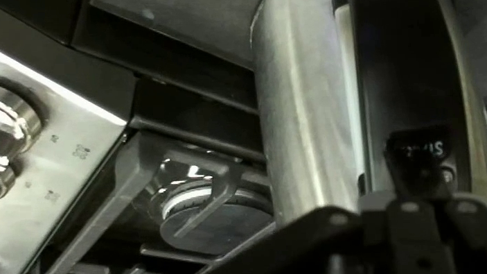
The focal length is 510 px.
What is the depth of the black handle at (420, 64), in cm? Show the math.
True size ~ 3.7 cm
Edge pixels: (357, 75), (456, 59)
Size in the image = sqrt((456 - 357)**2 + (75 - 59)**2) = 100 px
Distance = focal length * true size / size in the image = 510 * 3.7 / 100 = 18.9 cm
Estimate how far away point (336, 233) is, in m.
0.11
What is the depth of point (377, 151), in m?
0.18
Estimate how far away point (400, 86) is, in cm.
18.6
